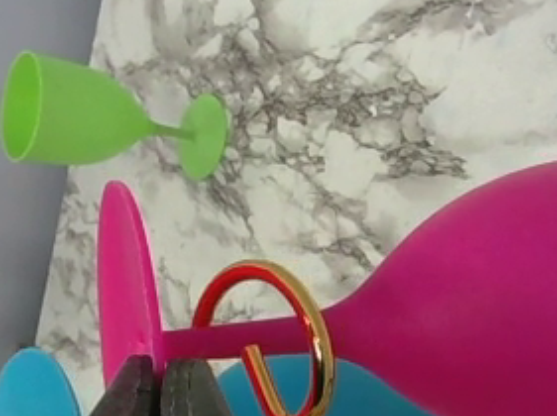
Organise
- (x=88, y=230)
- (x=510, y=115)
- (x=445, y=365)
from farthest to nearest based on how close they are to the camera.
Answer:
(x=88, y=230), (x=510, y=115), (x=445, y=365)

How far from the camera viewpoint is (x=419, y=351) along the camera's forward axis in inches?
7.25

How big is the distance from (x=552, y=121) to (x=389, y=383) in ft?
0.91

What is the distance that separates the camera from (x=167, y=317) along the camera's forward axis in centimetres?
69.8

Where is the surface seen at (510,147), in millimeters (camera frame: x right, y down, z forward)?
(125, -32, 443)

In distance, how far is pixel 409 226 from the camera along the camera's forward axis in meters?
0.49

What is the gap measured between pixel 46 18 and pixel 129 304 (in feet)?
2.59

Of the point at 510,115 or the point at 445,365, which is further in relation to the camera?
the point at 510,115

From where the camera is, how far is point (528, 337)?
0.18 m

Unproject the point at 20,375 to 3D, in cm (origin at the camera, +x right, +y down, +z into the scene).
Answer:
(-8.3, 5.4, 24.3)

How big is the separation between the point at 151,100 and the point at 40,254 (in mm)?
306

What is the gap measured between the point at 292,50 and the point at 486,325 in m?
0.44

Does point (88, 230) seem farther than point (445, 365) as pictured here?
Yes

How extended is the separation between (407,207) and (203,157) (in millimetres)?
235

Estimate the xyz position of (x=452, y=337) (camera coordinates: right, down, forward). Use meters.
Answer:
(0.040, 0.030, 0.182)

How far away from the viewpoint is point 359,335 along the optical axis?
189 mm

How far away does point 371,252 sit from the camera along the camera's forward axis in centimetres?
51.4

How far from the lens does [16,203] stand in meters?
0.92

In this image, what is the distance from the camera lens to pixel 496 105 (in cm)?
45.3

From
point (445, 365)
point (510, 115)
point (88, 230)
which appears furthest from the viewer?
point (88, 230)

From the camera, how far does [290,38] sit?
23.69 inches

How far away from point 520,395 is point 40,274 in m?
0.86
